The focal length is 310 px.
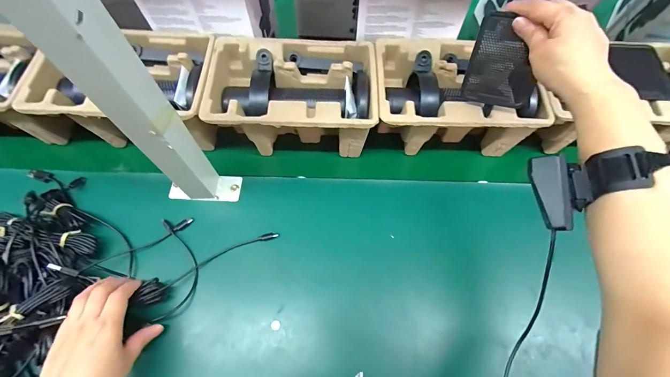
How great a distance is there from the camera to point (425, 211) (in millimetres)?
472

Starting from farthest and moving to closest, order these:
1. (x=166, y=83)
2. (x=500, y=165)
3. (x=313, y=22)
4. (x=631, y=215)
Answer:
(x=313, y=22) → (x=500, y=165) → (x=166, y=83) → (x=631, y=215)

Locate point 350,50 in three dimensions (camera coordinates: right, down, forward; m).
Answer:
(0.023, -0.199, 0.443)

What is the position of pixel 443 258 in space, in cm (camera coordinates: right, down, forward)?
(16.2, 10.4, 45.8)

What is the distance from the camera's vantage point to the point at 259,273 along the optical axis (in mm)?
409

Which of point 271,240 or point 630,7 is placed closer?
point 271,240

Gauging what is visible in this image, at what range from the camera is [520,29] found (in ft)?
1.10

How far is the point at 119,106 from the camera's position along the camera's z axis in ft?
0.84

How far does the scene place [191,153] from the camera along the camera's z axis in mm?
368

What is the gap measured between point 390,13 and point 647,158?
12.86 inches

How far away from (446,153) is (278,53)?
0.31 m

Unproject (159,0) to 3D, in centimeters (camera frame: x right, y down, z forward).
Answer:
(-23.4, -25.0, 40.8)

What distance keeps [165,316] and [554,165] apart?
45.2cm

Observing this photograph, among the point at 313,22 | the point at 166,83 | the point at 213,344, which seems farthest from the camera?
the point at 313,22

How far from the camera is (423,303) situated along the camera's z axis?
0.45 meters

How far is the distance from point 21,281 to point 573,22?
64.8 cm

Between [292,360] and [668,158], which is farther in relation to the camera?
[292,360]

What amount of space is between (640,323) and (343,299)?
1.021 feet

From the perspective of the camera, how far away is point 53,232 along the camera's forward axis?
39.9cm

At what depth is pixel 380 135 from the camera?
1.678 feet

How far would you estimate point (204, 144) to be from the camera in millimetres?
458

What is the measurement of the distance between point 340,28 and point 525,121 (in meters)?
0.35
